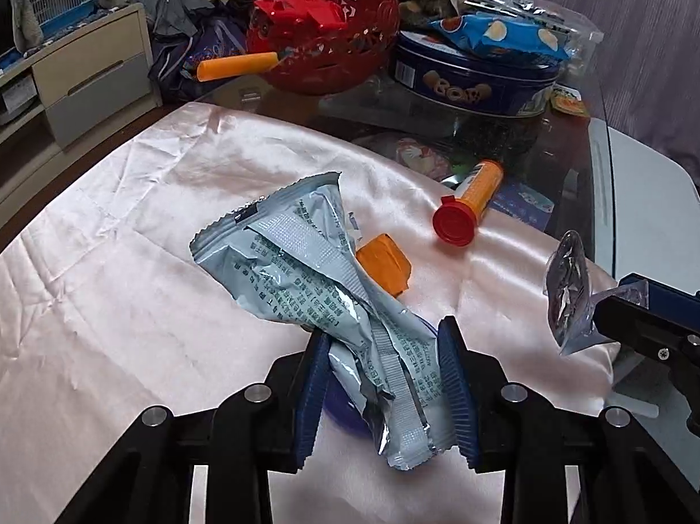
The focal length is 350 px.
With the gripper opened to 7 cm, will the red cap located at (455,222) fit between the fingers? Yes
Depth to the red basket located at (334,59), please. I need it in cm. 34.6 cm
